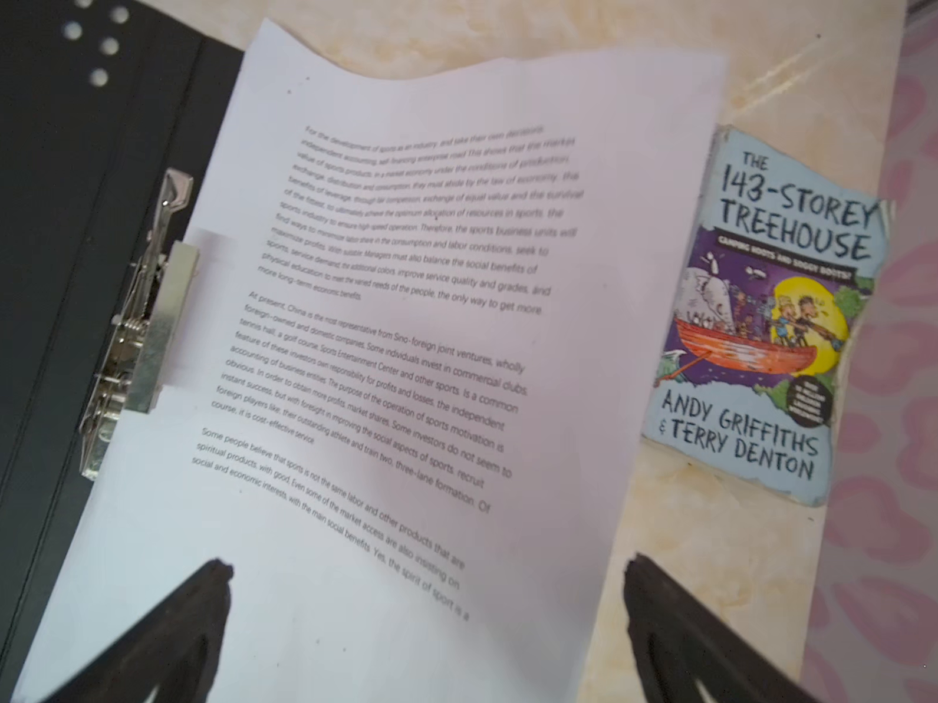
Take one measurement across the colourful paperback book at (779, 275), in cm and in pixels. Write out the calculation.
Physical size: about 19.3 cm
Opposite edges: (732, 473), (806, 167)
Size in pixels = sqrt((806 - 732)^2 + (473 - 167)^2) = 315 px
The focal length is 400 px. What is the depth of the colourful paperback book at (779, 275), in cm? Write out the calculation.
Depth = focal length * physical size / size in pixels = 400 * 19.3 / 315 = 24.5 cm
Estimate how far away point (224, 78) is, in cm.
19.4
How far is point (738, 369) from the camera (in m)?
0.24
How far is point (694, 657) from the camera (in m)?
0.07
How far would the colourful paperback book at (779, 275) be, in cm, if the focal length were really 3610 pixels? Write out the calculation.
Depth = focal length * physical size / size in pixels = 3610 * 19.3 / 315 = 221.2 cm
